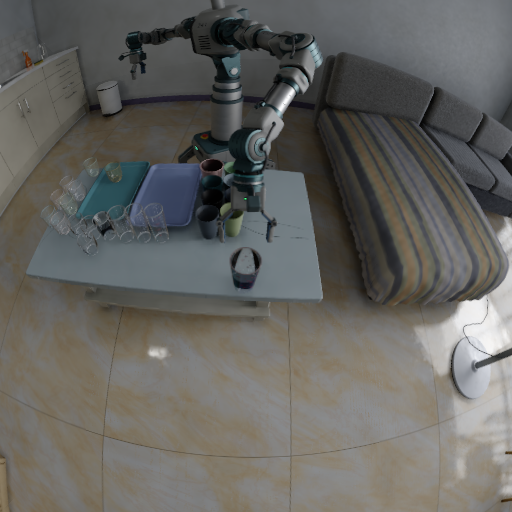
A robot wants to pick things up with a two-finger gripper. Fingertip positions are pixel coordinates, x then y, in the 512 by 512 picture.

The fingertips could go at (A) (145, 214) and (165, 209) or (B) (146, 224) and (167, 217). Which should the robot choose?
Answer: B

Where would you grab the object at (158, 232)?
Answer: [[143, 227], [171, 216]]

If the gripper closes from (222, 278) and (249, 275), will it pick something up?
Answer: No

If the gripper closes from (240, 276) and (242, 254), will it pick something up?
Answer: No

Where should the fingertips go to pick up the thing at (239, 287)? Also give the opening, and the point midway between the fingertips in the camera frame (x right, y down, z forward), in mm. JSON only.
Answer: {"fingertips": [[227, 271], [260, 281]], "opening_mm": 87, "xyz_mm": [-30, 51, 620]}

